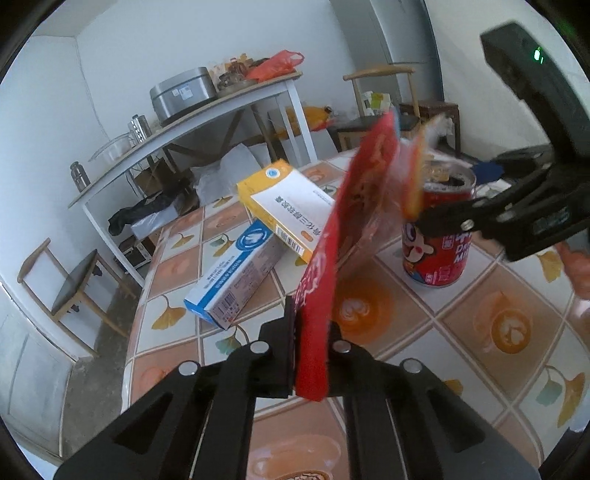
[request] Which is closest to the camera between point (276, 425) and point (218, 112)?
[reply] point (276, 425)
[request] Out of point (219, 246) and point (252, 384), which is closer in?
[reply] point (252, 384)
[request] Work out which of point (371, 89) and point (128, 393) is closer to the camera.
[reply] point (128, 393)
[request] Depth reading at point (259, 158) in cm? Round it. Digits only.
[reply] 134
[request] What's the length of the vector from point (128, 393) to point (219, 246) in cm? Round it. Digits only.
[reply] 24
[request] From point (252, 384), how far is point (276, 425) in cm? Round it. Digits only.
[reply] 10
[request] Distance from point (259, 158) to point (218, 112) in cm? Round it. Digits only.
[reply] 66
